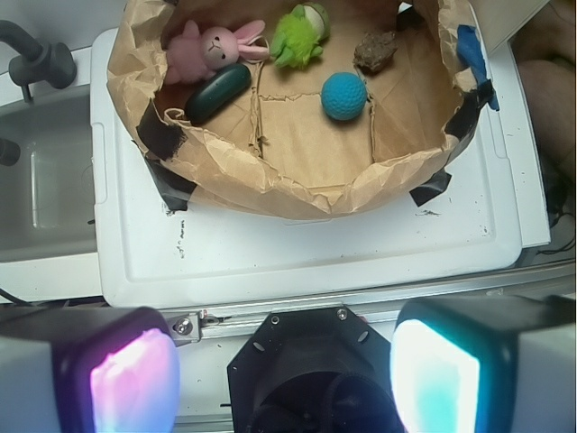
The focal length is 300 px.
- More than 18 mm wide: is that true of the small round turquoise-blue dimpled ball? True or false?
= true
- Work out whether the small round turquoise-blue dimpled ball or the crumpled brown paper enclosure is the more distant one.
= small round turquoise-blue dimpled ball
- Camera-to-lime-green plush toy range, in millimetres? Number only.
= 256
